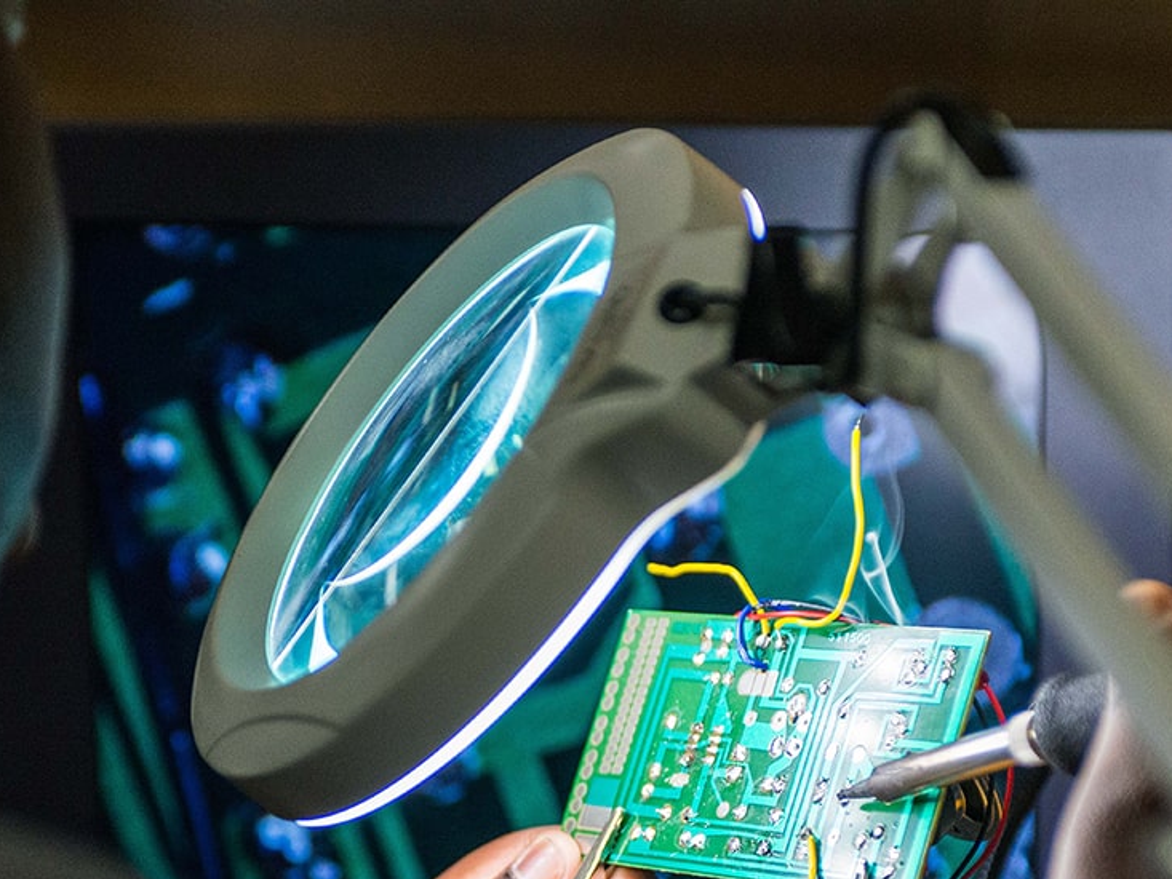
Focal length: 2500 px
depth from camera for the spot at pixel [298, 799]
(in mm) 511 mm
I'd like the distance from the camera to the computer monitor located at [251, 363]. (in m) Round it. 0.92 m
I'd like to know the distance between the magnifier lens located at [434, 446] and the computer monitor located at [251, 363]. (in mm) 367 mm
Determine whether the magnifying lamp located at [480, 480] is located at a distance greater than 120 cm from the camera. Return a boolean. False
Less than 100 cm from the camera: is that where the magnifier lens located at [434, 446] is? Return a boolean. True
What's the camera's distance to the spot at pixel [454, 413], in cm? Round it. 56 cm
